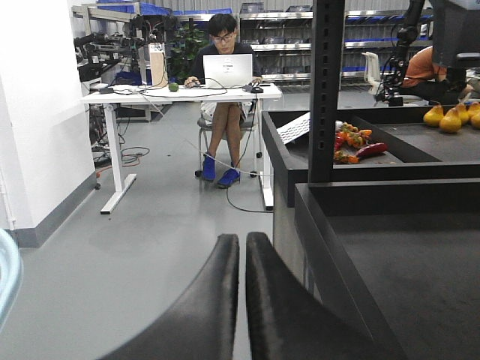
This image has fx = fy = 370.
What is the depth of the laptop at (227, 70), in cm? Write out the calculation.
Physical span ≈ 31.9 cm
Endpoints: (204, 71), (252, 70)
Span in the image = sqrt((252 - 204)^2 + (71 - 70)^2) = 48 px
Distance = focal length * physical span / span in the image = 370 * 31.9 / 48 = 245.9 cm
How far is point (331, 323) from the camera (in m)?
0.070
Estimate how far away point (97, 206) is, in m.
2.578
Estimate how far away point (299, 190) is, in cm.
78.8
